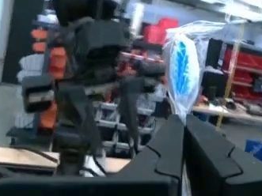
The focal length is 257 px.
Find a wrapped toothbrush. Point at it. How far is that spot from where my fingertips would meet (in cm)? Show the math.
Where the fingertips would meet: at (180, 124), depth ≈ 10.9 cm
Wrapped toothbrush: at (180, 69), depth ≈ 10.7 cm
Ahead = object depth - fingertip depth = 10.7 - 10.9 = -0.2 cm
Right of the fingertips ≈ 0.0 cm
Down from the fingertips ≈ -2.3 cm
Straight-line distance = √(ahead² + right² + down²) = √((-0.2)² + 0.0² + (-2.3)²) = 2.3 cm
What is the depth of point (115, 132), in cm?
219.6
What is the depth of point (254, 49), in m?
5.024
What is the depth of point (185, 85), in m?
0.106
